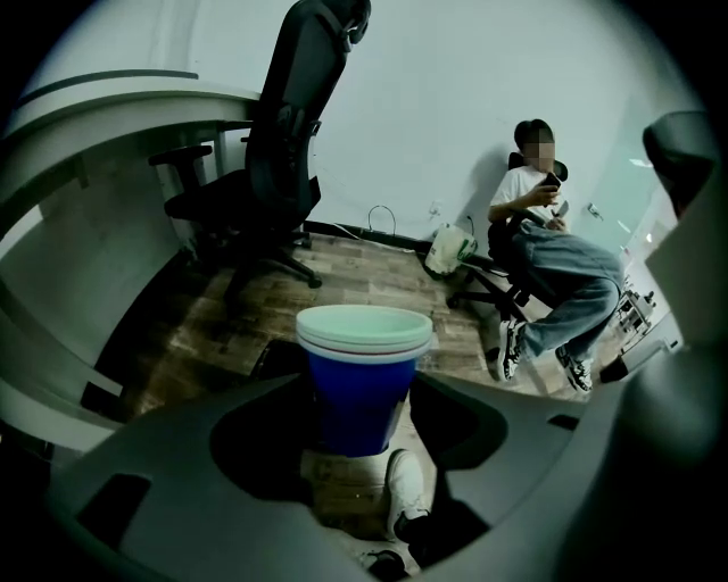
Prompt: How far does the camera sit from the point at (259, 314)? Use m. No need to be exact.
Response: 0.68 m.

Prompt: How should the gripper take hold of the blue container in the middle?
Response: Gently, from both sides below the rim

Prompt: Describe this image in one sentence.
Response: A wide-angle view of an office-like room with a blue container with a pale green rim between the gripper jaws, an empty black office chair by a desk, and a seated person holding a phone.

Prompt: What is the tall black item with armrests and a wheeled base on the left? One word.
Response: Chair

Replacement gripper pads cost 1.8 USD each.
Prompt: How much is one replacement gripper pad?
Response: 1.8 USD

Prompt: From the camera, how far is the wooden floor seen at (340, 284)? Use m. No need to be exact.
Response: 0.89 m.

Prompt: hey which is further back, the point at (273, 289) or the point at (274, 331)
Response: The point at (273, 289).

